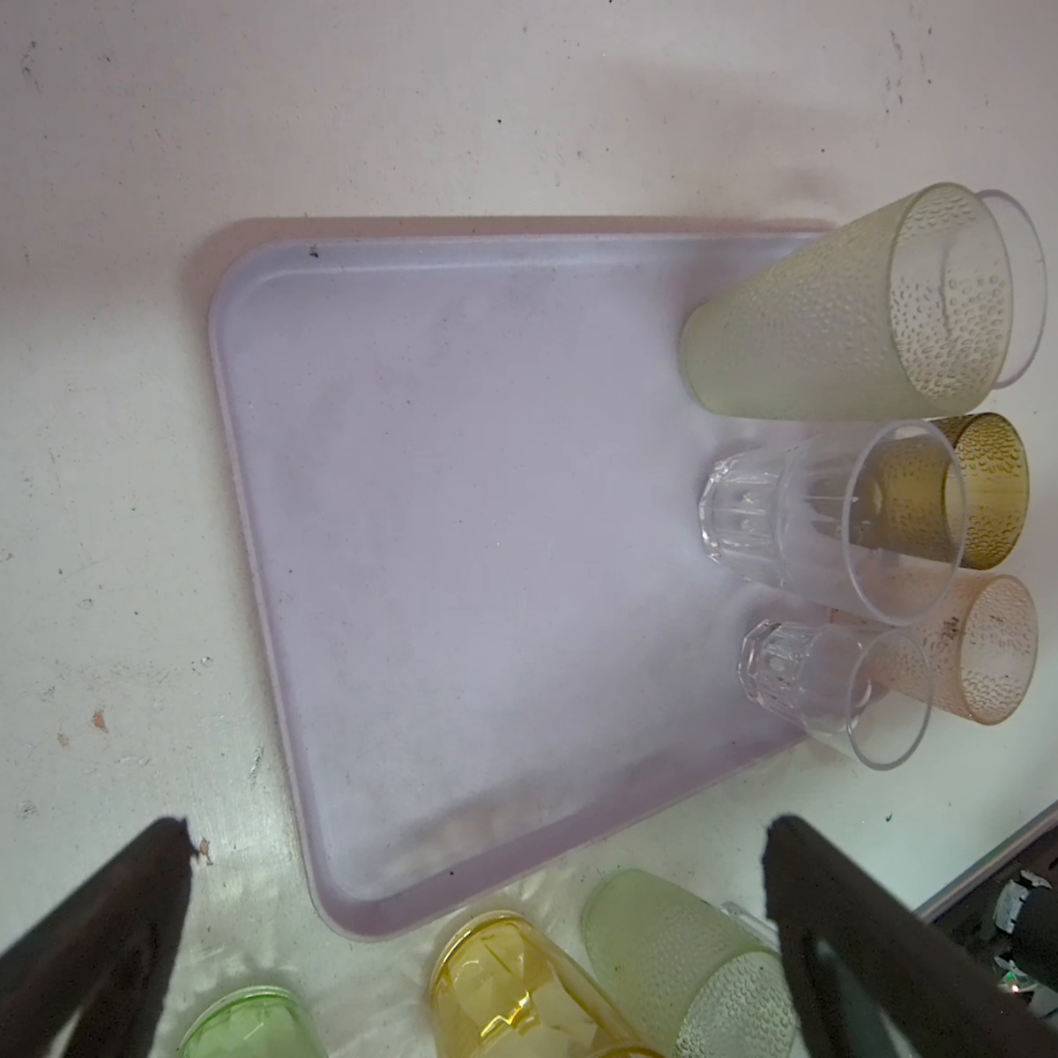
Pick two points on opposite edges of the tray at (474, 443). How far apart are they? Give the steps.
True size ≈ 27.6 cm
Edges: (510, 237), (522, 872)
Size in the image = sqrt((522 - 510)^2 + (872 - 237)^2) = 635 px
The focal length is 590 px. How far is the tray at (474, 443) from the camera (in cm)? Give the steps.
Depth = focal length * true size / size in the image = 590 * 27.6 / 635 = 25.6 cm
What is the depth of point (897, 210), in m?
0.21
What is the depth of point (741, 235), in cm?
31.8
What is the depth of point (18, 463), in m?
0.20
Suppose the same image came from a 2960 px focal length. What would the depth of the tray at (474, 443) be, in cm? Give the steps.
Depth = focal length * true size / size in the image = 2960 * 27.6 / 635 = 128.7 cm
